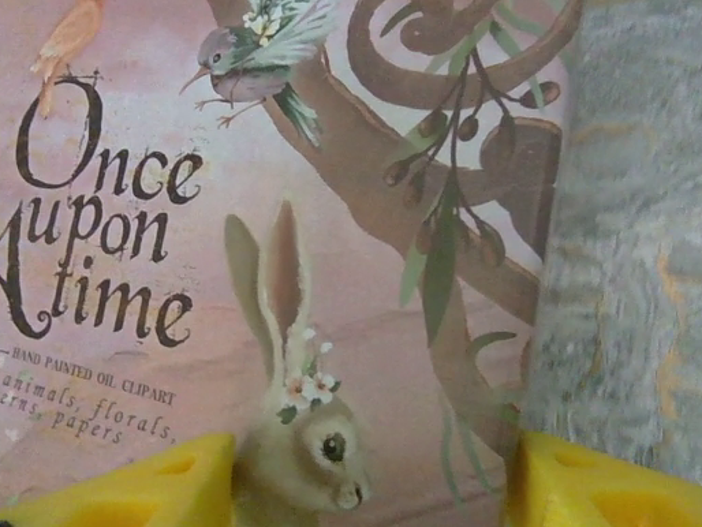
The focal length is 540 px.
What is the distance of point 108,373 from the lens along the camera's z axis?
10.6 cm

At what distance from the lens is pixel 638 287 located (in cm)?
14.8

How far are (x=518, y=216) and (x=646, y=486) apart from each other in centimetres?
4.2

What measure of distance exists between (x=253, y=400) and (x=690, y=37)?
15.9cm

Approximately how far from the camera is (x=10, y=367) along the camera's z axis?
117 mm

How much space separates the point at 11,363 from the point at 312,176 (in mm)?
80

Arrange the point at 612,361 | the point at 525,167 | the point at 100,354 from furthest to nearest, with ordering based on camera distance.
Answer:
the point at 612,361
the point at 100,354
the point at 525,167

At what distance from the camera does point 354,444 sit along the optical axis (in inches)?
3.38

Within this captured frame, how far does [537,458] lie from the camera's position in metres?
0.079

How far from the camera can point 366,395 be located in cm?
8.6

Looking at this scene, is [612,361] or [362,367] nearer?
[362,367]

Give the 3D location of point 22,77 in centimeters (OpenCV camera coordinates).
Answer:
(-7.4, -4.2, 12.2)

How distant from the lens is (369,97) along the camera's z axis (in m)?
0.092

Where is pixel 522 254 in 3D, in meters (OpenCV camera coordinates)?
(0.027, -0.001, 0.084)

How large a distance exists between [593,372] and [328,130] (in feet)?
0.350

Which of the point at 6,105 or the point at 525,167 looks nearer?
the point at 525,167

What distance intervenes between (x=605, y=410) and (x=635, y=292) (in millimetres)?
34

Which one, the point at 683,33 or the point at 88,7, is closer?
the point at 88,7

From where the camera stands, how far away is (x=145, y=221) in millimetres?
107

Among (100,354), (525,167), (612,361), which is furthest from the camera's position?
(612,361)

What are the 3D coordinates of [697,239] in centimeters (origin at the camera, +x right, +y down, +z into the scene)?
(9.6, -0.7, 14.4)

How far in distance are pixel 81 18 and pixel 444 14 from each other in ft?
0.260

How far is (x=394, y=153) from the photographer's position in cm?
9.0
